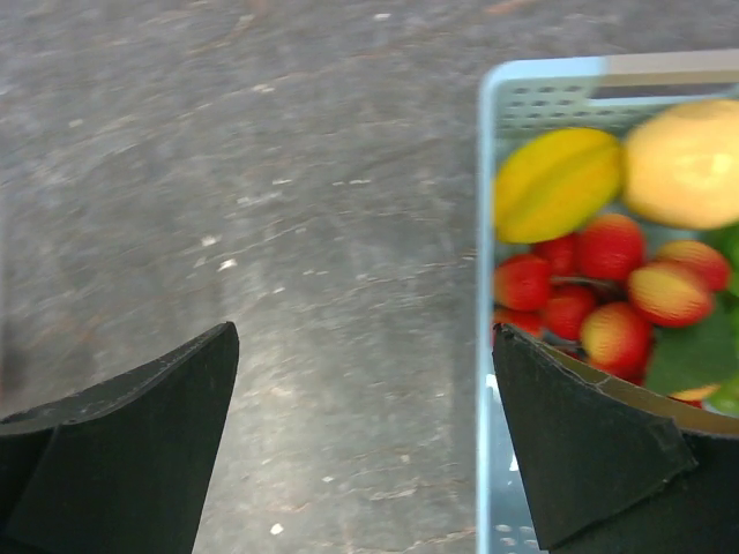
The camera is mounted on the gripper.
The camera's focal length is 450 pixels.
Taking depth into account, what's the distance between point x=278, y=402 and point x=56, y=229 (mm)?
My estimate is 236 mm.
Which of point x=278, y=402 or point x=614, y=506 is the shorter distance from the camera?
It's point x=614, y=506.
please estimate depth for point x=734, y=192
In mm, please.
242 mm or so.
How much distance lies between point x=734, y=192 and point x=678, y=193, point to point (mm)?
My estimate is 26 mm.
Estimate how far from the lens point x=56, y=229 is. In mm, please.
370 mm from the camera.
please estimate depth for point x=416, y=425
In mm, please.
The depth is 325 mm.
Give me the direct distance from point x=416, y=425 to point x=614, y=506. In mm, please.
I'd say 257 mm.
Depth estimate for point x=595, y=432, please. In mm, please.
Roughly 83 mm from the viewpoint.
